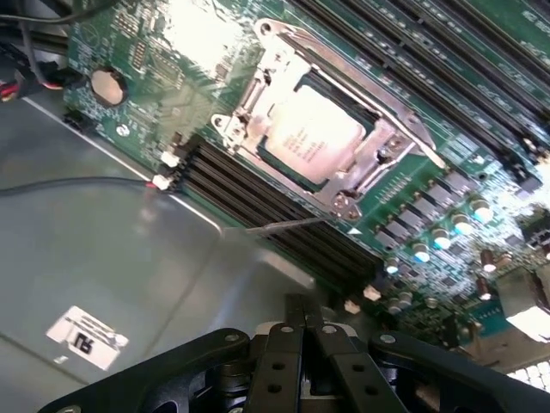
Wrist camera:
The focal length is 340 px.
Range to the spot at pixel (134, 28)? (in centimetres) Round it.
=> 18
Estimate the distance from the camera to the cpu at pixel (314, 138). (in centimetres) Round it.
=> 17
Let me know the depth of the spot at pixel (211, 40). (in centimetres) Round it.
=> 17
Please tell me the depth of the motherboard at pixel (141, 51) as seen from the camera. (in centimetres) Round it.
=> 18
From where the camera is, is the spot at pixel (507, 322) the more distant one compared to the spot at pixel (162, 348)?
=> yes
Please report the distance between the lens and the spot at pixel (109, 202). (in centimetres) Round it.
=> 20
